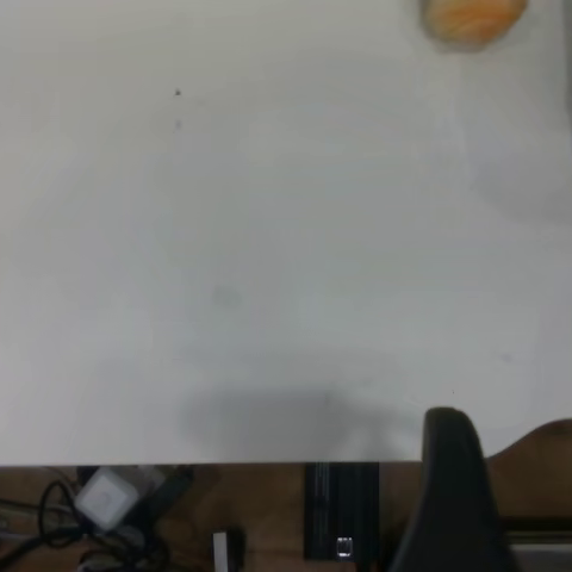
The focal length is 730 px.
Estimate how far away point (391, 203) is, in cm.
45.6
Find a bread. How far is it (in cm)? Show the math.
Position in the image: (457, 20)
Opposite edges: (427, 22), (515, 22)
Size in the image = 515 − 427 = 88 px
True size ≈ 5.3 cm
Distance = focal length × true size ÷ size in the image = 730 × 5.3 ÷ 88 = 44.0 cm
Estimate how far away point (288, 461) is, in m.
0.437
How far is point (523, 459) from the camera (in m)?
1.277
